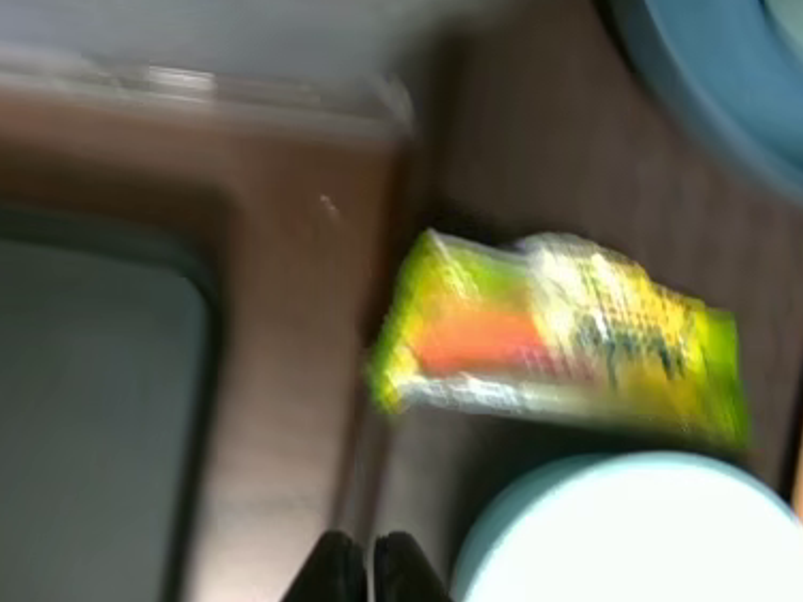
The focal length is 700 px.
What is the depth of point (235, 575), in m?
0.231
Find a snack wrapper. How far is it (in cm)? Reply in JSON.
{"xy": [537, 331], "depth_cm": 22.8}
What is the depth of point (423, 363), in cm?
21.8
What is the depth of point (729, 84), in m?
0.243
